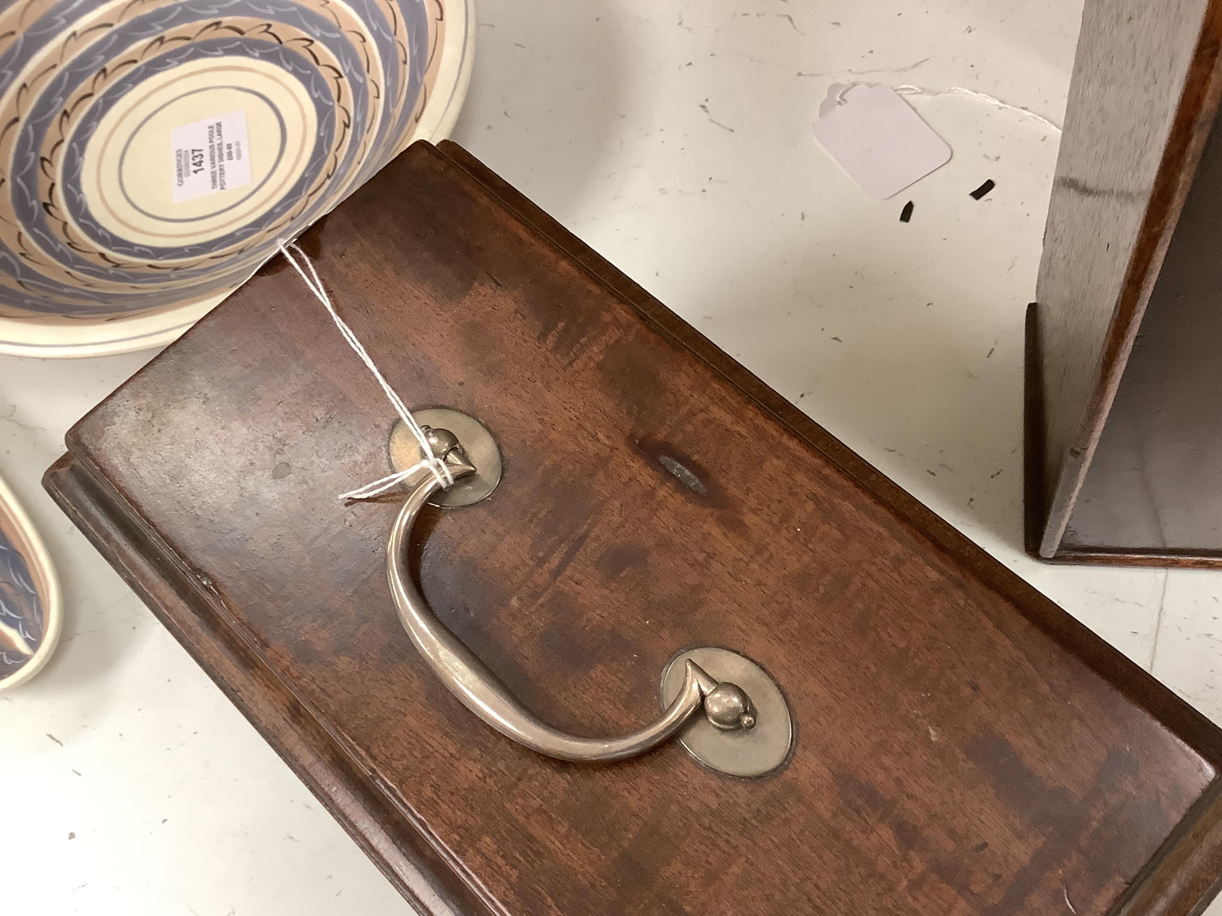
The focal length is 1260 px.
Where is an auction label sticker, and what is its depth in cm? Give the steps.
Pixel: (210, 155)
Edges: (174, 198), (245, 111)
Span in the image = √((245 − 174)² + (198 − 111)²) = 112 px
Actual span ≈ 4.0 cm
Depth = focal length × actual span / span in the image = 1260 × 4.0 / 112 = 45.0 cm
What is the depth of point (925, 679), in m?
0.293
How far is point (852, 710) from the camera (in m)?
0.292
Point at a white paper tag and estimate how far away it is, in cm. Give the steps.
Pixel: (879, 138)
Edges: (822, 102), (931, 171)
Span in the image = √((931 − 822)² + (171 − 102)²) = 129 px
Actual span ≈ 5.2 cm
Depth = focal length × actual span / span in the image = 1260 × 5.2 / 129 = 50.8 cm
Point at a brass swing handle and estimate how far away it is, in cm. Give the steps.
Pixel: (498, 696)
Edges: (387, 577), (751, 726)
Span in the image = √((751 − 387)² + (726 − 577)²) = 393 px
Actual span ≈ 9.0 cm
Depth = focal length × actual span / span in the image = 1260 × 9.0 / 393 = 28.9 cm
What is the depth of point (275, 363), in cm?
32.6
